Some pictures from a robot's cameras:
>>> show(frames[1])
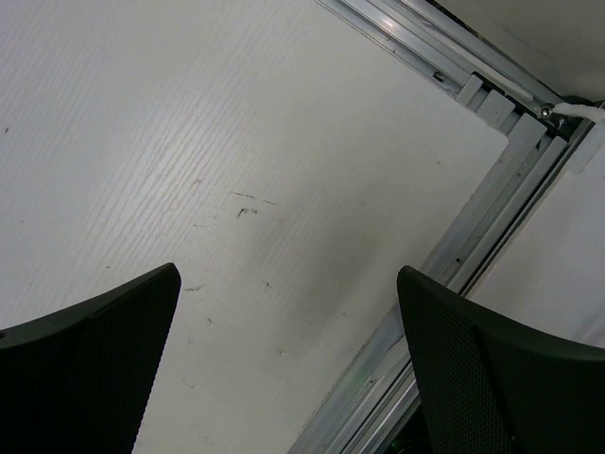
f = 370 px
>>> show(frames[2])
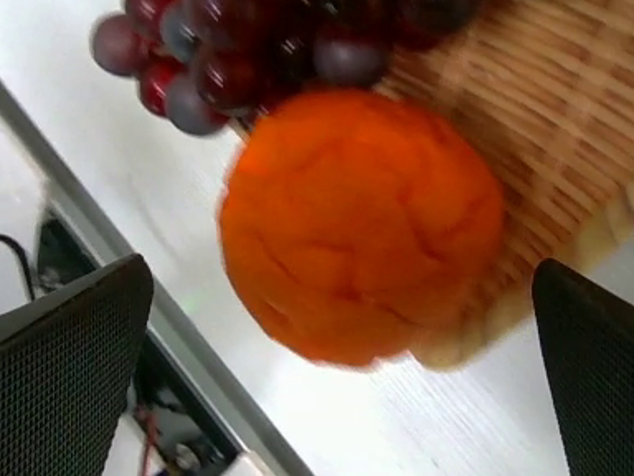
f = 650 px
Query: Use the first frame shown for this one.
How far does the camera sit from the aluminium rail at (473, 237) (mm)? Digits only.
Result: 277
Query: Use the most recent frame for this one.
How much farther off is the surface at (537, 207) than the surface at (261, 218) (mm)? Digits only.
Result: 23
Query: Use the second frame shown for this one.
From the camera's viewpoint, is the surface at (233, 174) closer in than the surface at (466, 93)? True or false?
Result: True
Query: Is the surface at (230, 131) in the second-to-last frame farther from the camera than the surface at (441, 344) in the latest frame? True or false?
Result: True
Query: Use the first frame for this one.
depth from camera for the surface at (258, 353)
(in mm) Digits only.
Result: 272
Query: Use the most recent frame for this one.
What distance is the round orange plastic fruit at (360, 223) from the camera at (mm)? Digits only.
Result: 132
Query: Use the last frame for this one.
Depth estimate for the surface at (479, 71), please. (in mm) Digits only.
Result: 168
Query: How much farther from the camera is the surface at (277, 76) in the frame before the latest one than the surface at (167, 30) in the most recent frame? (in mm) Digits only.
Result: 77
